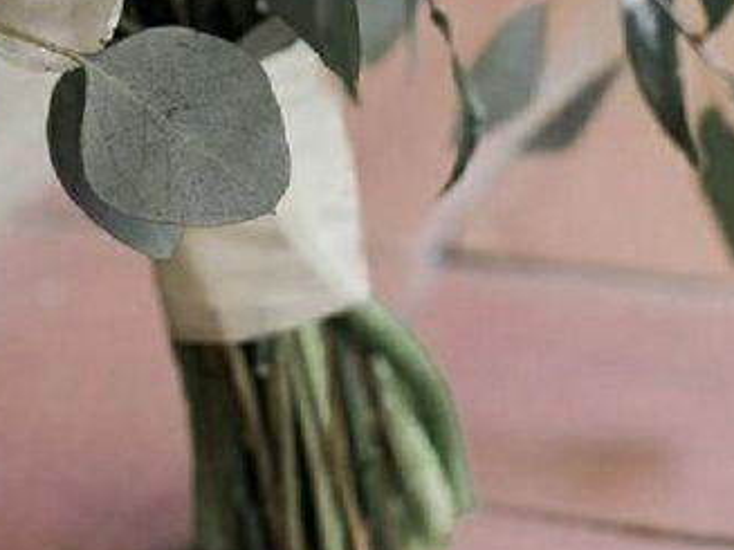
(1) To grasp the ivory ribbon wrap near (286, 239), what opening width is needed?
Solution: 5.4cm
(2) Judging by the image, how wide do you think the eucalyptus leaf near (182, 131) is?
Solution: 6.0cm
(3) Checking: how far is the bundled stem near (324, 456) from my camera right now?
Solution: 113.7cm
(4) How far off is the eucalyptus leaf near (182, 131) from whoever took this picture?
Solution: 94.8cm
